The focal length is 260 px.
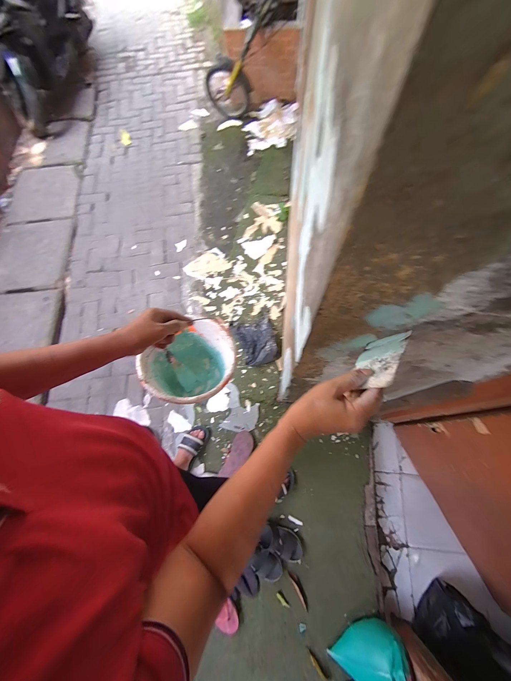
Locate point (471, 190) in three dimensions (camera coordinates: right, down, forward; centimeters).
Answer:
(18.3, -12.7, 22.0)

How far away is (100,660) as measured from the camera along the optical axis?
0.179 metres

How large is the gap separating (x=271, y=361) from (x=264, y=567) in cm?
90.1

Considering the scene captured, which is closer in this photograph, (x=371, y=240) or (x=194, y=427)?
(x=371, y=240)

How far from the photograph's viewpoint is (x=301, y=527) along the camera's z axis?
113.7cm

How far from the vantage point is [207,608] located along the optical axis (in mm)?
296

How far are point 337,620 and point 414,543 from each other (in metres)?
0.490

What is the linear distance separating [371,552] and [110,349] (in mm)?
1322

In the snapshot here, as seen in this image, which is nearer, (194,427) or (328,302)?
(328,302)

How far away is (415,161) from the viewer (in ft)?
0.663

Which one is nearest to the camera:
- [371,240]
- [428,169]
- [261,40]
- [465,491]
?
[428,169]

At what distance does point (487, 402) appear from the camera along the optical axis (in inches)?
29.10

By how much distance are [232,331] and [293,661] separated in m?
1.425

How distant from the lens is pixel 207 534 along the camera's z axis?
1.178 ft

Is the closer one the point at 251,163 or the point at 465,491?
the point at 465,491

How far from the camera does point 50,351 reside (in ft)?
1.374

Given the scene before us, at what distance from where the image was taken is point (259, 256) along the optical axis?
5.781ft

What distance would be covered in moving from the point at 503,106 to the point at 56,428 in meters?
0.482

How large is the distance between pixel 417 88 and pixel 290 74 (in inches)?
105.88

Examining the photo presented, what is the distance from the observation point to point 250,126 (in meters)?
2.267

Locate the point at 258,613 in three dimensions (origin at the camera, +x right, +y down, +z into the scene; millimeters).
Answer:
(12, 1120, 1066)

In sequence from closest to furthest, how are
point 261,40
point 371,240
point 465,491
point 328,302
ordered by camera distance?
1. point 371,240
2. point 328,302
3. point 465,491
4. point 261,40

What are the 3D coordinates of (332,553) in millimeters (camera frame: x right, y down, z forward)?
(323, 898, 1092)
